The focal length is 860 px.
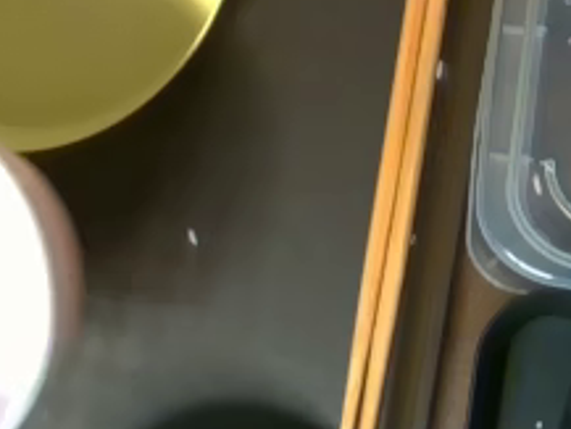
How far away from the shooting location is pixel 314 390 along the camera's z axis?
0.326 meters

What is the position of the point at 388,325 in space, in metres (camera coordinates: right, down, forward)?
(0.034, 0.038, 0.318)

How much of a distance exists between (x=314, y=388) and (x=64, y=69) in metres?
0.165

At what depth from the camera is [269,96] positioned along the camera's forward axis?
33.7cm

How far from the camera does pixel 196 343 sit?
33.7 cm

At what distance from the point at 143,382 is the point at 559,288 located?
0.509 feet

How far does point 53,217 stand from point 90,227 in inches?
3.75

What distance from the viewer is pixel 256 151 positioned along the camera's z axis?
337 mm

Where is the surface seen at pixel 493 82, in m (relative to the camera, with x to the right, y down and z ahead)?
(0.071, -0.047, 0.315)

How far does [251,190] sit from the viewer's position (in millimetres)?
336

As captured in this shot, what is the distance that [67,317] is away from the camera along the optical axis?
0.833ft

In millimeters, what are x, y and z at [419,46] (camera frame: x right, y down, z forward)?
(48, -62, 324)

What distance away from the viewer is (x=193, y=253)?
340 mm

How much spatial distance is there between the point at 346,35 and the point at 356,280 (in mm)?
92

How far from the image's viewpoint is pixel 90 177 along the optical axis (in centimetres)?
35.1

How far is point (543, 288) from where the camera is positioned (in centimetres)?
31.2

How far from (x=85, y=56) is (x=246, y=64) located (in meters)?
0.071
